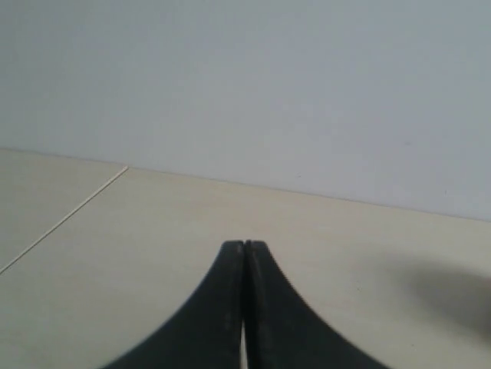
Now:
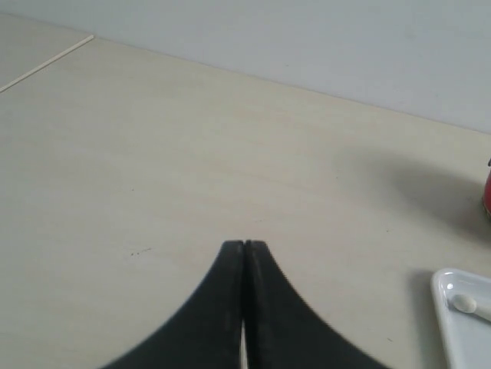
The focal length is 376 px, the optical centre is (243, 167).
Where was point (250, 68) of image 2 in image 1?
[266, 182]
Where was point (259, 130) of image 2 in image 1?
[279, 244]
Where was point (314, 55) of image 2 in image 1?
[323, 166]
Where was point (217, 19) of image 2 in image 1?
[233, 144]
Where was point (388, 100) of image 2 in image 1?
[399, 200]
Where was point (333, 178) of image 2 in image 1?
[354, 290]
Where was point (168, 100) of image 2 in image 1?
[194, 222]
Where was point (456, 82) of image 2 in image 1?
[461, 180]
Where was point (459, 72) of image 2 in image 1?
[462, 171]
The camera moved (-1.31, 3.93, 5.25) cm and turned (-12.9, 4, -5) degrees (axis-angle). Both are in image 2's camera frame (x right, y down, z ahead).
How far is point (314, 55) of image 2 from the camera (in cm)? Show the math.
Match in image 1: (323, 166)
Lens distortion: small
Without the rotation = (323, 166) rotated by (12.9, -4, 5) degrees = (301, 86)
Disparity in y = 86 - 55 = 31 px
Pixels from centre = 86 - 167 = -81 px
Depth = (focal length × move down - pixels from centre × move ahead) / disparity = (376 × 3.93 - (-81) × 5.25) / 31 = (1477.68 - (-425.25)) / 31 = 1902.93 / 31 = 61.4 cm
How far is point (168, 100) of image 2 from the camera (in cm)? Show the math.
Match in image 1: (194, 222)
Lens distortion: small
Without the rotation = (194, 222) rotated by (12.9, -4, 5) degrees = (166, 131)
Disparity in y = 131 - 100 = 31 px
Pixels from centre = 131 - 167 = -36 px
Depth = (focal length × move down - pixels from centre × move ahead) / disparity = (376 × 3.93 - (-36) × 5.25) / 31 = (1477.68 - (-189)) / 31 = 1666.68 / 31 = 53.8 cm
